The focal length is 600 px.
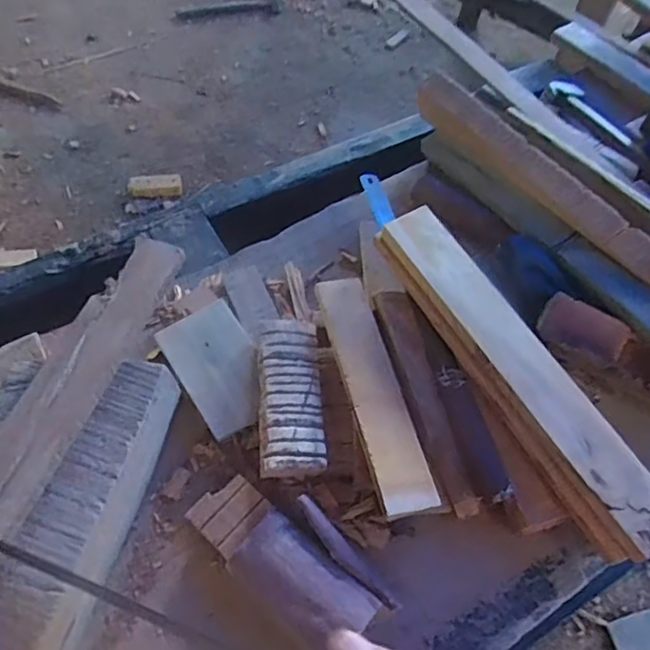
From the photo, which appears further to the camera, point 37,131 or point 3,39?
point 3,39

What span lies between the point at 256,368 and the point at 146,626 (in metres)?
0.208

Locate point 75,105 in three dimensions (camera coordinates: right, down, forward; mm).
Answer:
(-727, -641, 1737)

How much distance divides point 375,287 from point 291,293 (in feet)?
0.265

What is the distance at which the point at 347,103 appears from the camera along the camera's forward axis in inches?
73.37

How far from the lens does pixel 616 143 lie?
2.255ft

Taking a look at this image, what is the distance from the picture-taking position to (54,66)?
71.80 inches

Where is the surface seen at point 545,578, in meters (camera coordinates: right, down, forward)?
(0.166, 0.190, 0.447)

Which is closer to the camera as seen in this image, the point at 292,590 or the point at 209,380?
the point at 292,590

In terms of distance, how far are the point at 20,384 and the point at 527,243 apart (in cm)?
44.5

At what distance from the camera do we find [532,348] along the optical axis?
0.476 m

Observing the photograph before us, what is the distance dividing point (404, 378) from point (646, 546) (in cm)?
20.5

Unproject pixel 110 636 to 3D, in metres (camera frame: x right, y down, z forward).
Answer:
(-0.149, 0.217, 0.415)

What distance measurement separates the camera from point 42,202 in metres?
1.509

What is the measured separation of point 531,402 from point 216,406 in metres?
0.249

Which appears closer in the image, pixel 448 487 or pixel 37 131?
pixel 448 487

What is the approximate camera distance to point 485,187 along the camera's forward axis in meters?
0.594

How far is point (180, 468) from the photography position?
47.8 centimetres

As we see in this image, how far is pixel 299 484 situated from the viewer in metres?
0.472

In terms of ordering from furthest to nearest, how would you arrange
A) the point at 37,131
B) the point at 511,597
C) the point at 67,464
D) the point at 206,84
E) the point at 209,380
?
the point at 206,84 > the point at 37,131 > the point at 209,380 > the point at 511,597 > the point at 67,464

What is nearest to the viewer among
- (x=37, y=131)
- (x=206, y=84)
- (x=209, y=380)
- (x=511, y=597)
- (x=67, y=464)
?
(x=67, y=464)

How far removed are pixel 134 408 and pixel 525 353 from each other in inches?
11.73

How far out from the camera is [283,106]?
71.02 inches
